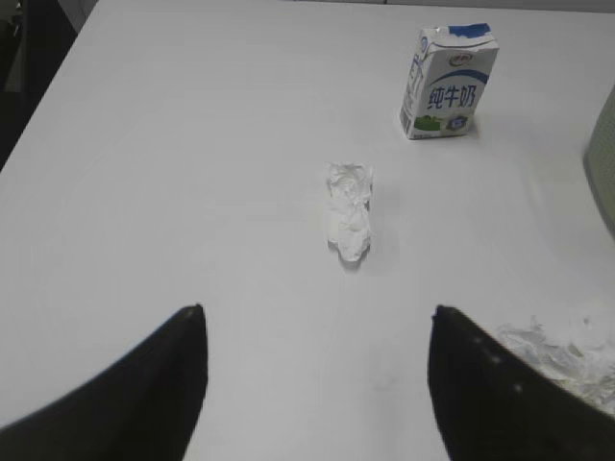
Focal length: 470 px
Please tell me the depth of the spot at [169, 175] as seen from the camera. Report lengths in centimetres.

Roughly 44.9 centimetres.

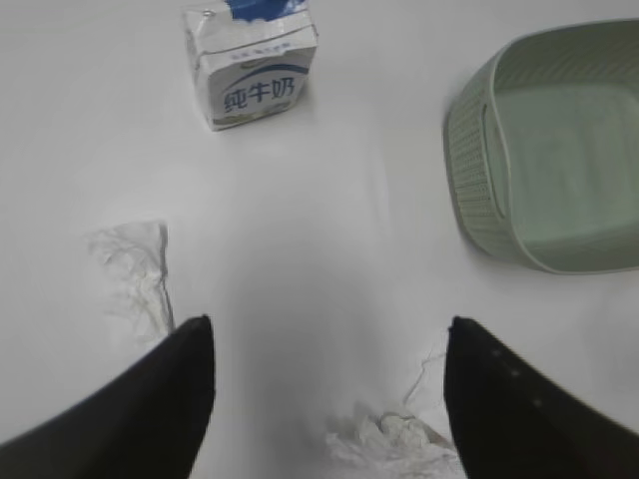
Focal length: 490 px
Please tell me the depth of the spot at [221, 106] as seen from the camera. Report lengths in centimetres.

Roughly 28.8 centimetres.

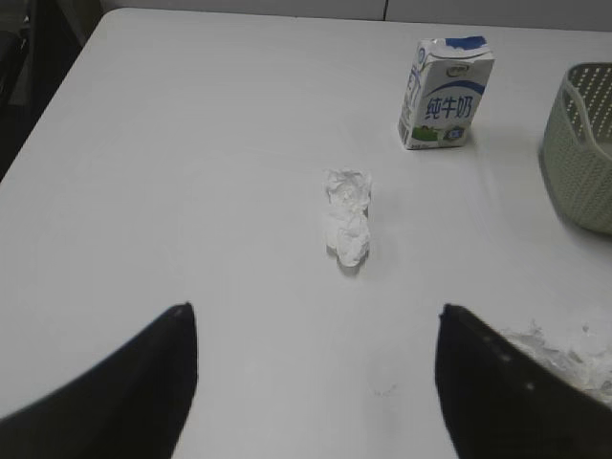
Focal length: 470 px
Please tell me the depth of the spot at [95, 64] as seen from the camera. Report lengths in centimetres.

Roughly 56.2 centimetres.

